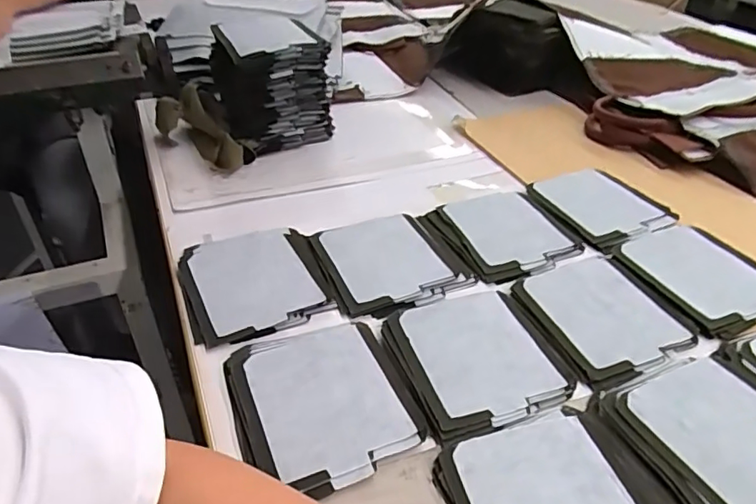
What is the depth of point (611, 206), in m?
0.680
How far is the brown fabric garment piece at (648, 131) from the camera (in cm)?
80.9
